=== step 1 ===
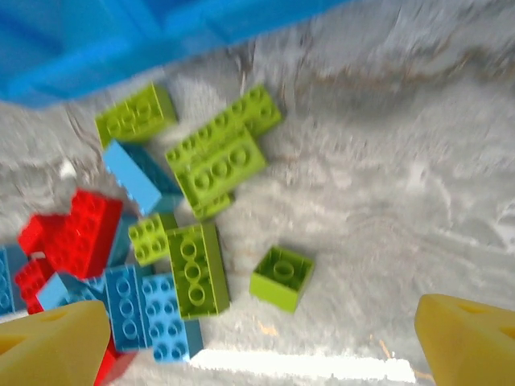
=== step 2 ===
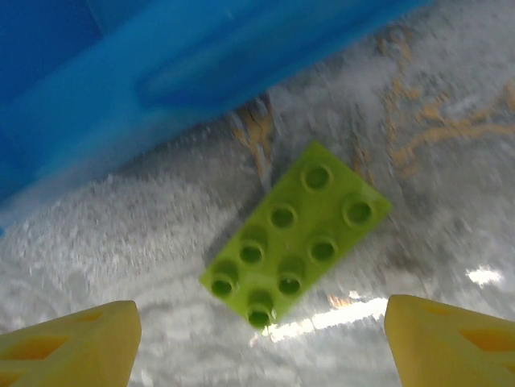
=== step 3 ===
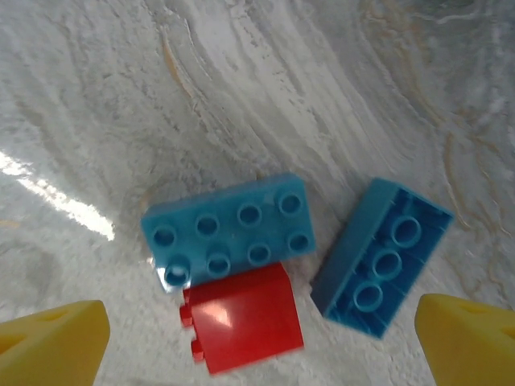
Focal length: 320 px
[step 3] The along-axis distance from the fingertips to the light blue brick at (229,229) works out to three centimetres.
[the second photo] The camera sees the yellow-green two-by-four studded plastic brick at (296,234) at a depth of ten centimetres.
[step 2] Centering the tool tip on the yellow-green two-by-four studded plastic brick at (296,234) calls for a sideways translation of one centimetre to the right.
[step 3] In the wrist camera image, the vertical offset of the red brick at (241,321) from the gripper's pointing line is two centimetres down.
